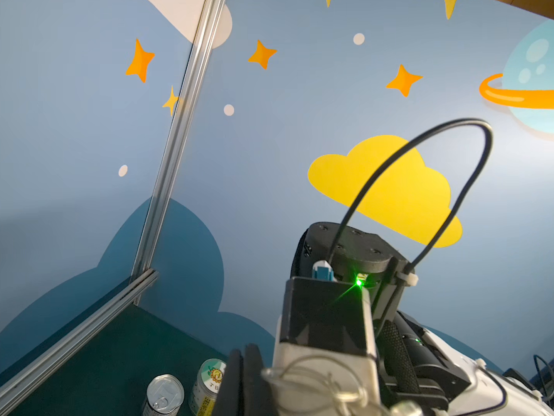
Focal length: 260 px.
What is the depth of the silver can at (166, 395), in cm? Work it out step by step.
True size ≈ 7.4 cm
Opposite edges: (146, 395), (184, 395)
Apparent size = 184 − 146 = 38 px
Depth = focal length × true size / apparent size = 260 × 7.4 / 38 = 50.6 cm
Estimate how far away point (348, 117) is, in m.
0.559
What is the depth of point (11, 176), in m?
0.306
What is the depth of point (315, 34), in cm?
53.9
